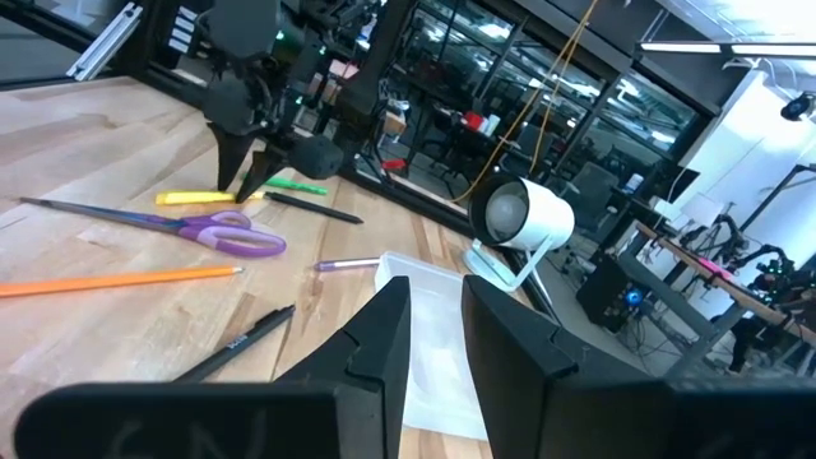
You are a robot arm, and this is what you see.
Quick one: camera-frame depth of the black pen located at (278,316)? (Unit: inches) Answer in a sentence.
In this image, the depth of the black pen located at (278,316) is roughly 13.4 inches.
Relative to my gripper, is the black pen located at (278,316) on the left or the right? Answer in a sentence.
With respect to the fingers, the black pen located at (278,316) is located on the left.
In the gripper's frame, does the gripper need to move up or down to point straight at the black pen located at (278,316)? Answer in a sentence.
In the tool frame, the vertical direction toward the black pen located at (278,316) is down.
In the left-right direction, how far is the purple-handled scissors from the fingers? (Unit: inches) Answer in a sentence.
I need to move sideways to line up with the purple-handled scissors, and the move is 7.6 inches to the left.
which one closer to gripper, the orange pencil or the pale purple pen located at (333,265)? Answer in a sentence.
Checking the orange pencil against the pale purple pen located at (333,265), the one nearer my gripper is the orange pencil.
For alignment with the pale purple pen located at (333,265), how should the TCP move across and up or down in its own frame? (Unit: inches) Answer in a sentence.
The alignment correction needed for the pale purple pen located at (333,265) in the gripper's own frame is 3.7 inches to the left and 5.7 inches down.
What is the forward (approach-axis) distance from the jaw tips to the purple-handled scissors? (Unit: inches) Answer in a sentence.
The approach depth from the fingertips to the purple-handled scissors is about 10.9 inches.
